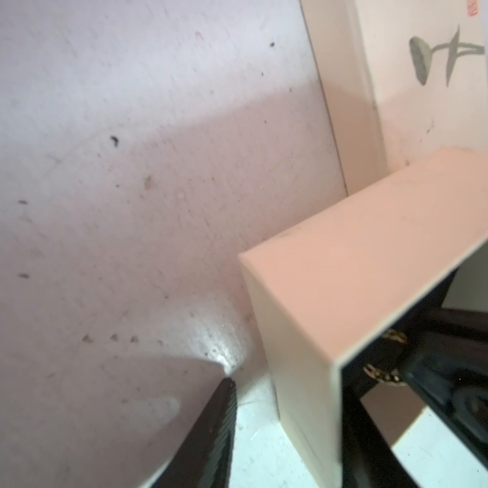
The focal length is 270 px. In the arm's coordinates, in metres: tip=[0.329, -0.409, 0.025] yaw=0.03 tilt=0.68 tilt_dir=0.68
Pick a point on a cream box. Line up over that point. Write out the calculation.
Cream box: pixel (353, 261)
Going straight down, the gripper lands at: (262, 376)
Offset right in the picture ≈ 0.001 m
Offset up in the picture ≈ 0.048 m
Picture right, in the arm's axes = (cos(yaw), sin(yaw)) = (cos(0.03), sin(0.03)) = (1.000, 0.030)
Picture up, in the arm's axes = (-sin(yaw), cos(yaw)) = (-0.030, 1.000)
Move = offset right * picture right + offset up * picture up = 0.001 * (1.000, 0.030) + 0.048 * (-0.030, 1.000) = (0.000, 0.048) m
Goal = tip + move = (0.329, -0.409) + (0.000, 0.048) = (0.329, -0.361) m
Length of the move = sqrt(0.000^2 + 0.048^2) = 0.048 m
Lined up already (within 0.02 m)? 0.048 >= 0.02, so no
